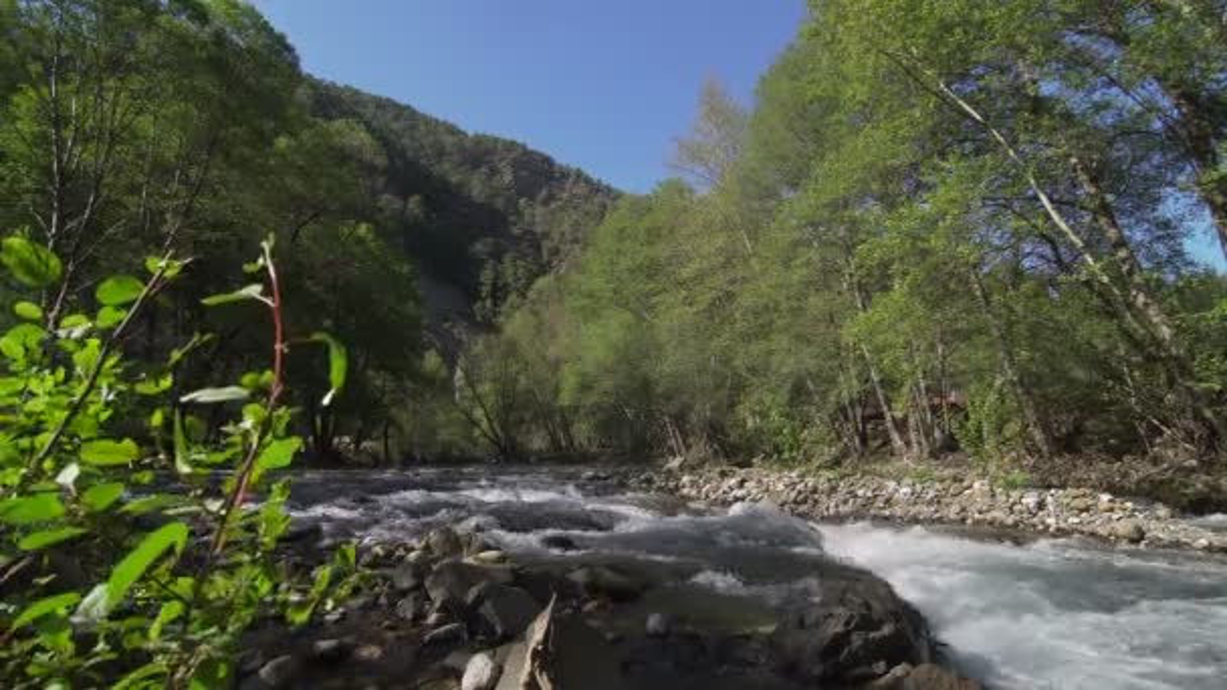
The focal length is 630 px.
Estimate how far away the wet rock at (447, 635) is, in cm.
534.8
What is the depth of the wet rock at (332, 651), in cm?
498.0
